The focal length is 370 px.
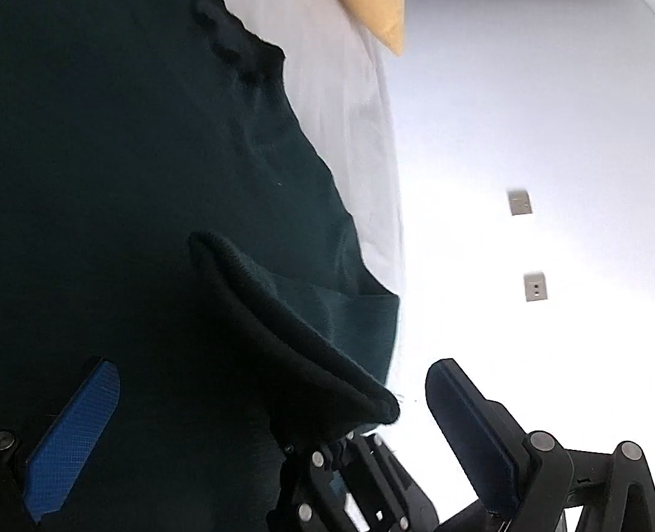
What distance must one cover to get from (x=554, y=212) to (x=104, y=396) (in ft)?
5.707

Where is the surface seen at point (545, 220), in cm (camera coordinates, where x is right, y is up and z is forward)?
(97.4, 18.8, 144.1)

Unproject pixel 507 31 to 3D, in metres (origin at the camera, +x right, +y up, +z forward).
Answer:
(1.023, 1.219, 1.542)

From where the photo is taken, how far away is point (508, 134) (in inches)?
59.99

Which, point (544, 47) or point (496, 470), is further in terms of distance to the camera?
point (544, 47)

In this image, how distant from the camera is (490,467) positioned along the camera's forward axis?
0.080m

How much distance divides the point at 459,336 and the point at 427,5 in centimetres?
174.1

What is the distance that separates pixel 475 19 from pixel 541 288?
4.664ft

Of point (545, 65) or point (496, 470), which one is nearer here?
point (496, 470)

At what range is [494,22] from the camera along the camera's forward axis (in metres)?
1.567

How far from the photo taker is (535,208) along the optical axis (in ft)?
4.789

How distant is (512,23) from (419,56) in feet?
2.025

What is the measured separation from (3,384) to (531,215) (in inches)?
68.15

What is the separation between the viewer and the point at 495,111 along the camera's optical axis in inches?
61.06

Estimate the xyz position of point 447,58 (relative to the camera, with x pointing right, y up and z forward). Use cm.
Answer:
(65.1, 103.5, 163.2)

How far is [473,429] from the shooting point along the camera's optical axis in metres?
0.089

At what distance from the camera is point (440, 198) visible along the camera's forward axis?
5.279 ft

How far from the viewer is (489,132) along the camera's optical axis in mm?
1552

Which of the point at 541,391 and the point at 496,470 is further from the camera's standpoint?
the point at 541,391

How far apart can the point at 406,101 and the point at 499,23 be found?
2.504 ft

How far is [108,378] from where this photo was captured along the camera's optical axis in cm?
10.9
